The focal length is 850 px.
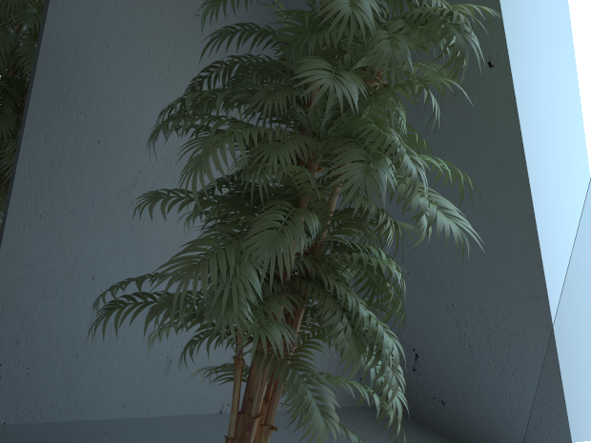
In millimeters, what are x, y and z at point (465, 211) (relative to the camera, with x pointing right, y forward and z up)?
(633, 3192, 40)

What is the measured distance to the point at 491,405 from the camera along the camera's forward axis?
3735 millimetres

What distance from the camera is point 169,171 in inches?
129

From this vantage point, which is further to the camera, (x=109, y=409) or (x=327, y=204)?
(x=109, y=409)

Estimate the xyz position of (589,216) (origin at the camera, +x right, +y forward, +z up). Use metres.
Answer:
(0.23, 0.67, 0.00)

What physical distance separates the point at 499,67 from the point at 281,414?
1.95m

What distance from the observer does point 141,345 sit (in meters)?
3.36

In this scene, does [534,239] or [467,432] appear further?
[467,432]

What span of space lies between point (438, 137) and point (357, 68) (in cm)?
82

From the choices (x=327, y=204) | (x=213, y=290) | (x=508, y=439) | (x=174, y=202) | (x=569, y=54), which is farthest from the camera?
(x=508, y=439)

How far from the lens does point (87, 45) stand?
115 inches

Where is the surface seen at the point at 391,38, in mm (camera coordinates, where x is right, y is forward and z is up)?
(245, 2168, 469)

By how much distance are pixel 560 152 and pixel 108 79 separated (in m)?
1.61

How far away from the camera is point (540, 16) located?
2.71 meters

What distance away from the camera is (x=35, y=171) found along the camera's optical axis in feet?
9.54

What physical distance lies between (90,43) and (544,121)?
158 cm

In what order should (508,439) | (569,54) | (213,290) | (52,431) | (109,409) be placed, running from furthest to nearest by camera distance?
(508,439), (109,409), (52,431), (569,54), (213,290)

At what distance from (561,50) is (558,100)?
6.6 inches

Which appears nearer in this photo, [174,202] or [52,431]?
[174,202]

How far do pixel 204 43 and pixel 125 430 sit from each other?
1529 mm

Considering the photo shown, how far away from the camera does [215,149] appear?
6.26 ft

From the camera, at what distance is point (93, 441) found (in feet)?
10.1

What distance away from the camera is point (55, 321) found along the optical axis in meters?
3.09
